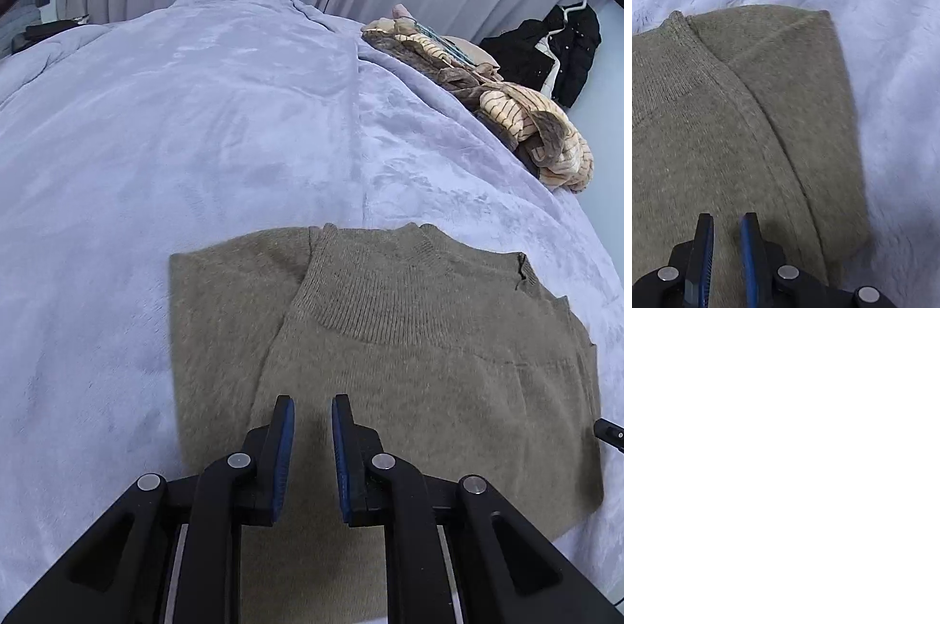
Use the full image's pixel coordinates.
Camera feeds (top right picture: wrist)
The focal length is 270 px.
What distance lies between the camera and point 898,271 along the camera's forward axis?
0.132 meters

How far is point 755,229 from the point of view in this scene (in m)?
0.110

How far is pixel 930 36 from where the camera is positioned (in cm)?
15.2

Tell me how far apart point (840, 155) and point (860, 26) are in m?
0.091

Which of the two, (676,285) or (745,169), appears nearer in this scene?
(676,285)

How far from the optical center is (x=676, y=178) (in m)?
0.160

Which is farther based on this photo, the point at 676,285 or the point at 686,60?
the point at 686,60

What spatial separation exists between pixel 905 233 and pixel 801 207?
6.3cm

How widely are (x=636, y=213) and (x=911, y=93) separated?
198 mm

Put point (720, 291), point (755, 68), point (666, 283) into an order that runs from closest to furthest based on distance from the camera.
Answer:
point (666, 283) < point (720, 291) < point (755, 68)

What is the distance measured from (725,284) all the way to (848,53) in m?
0.161

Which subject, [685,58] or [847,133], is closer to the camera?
[847,133]

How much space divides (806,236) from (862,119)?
74mm

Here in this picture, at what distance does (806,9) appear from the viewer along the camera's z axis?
0.565 ft

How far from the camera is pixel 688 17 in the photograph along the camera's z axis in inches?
7.32

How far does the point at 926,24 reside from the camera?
6.07 inches

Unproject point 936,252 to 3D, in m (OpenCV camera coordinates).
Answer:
(0.090, 0.054, 0.128)

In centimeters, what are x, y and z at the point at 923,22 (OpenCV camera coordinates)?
(10.3, -9.0, 15.5)

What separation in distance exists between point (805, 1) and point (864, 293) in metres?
0.184

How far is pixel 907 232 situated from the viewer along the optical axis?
0.136 metres

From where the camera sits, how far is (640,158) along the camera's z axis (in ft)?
0.548

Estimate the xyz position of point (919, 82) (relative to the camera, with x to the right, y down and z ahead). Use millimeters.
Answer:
(87, -44, 151)

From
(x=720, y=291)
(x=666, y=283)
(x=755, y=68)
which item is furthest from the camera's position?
(x=755, y=68)
